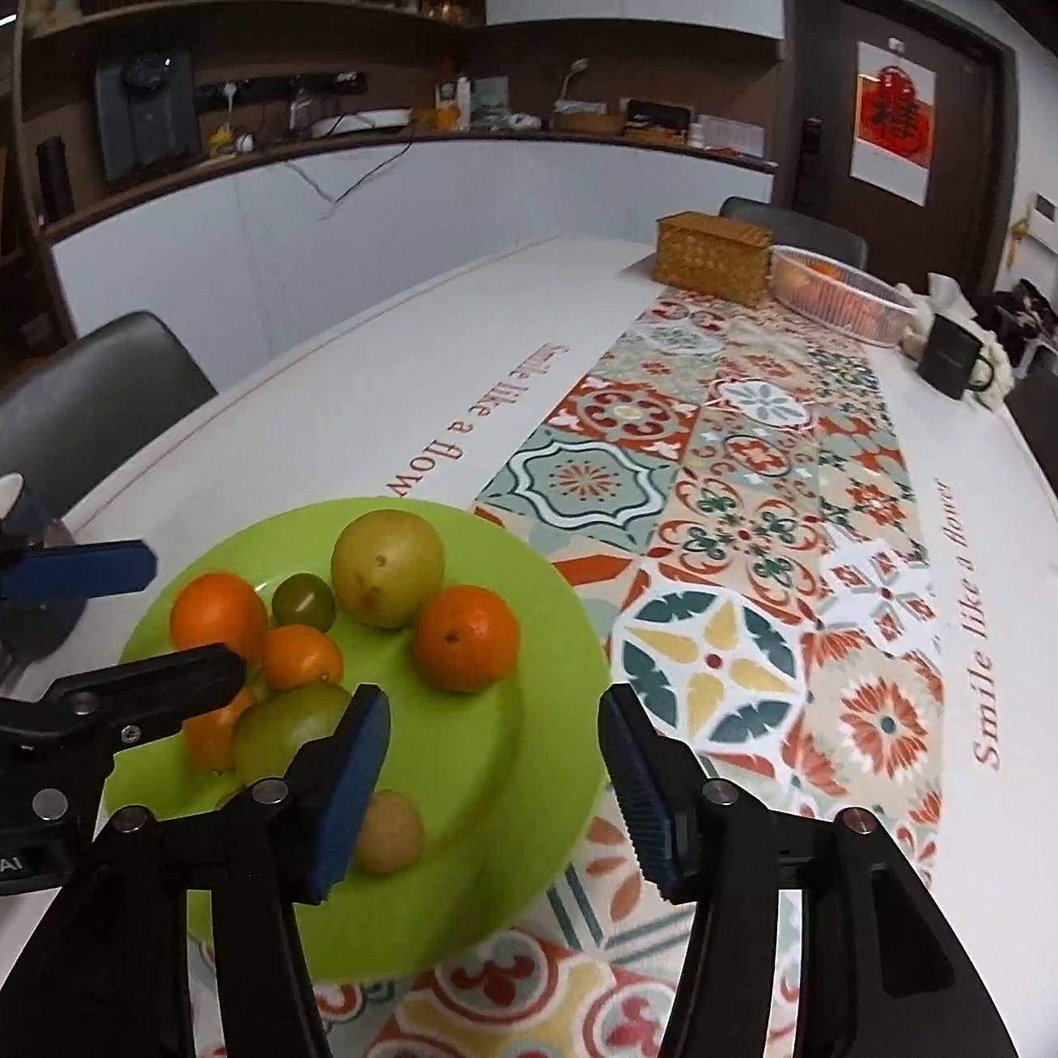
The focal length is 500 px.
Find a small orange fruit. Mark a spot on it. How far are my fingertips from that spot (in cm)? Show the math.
Where the fingertips would meet: pixel (498, 698), depth ≈ 12.9 cm
Small orange fruit: pixel (466, 630), depth ≈ 17.9 cm
Forward = object depth − fingertip depth = 17.9 − 12.9 = 5.0 cm
Right of the fingertips ≈ -1.1 cm
Down from the fingertips ≈ -1.1 cm
Total distance = √(forward² + right² + down²) = √(5.0² + (-1.1)² + (-1.1)²) = 5.2 cm
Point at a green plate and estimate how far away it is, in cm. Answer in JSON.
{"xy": [502, 769], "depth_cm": 17.1}
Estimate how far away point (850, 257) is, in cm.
74.1
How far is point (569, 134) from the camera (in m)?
1.26
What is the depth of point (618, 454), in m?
0.32
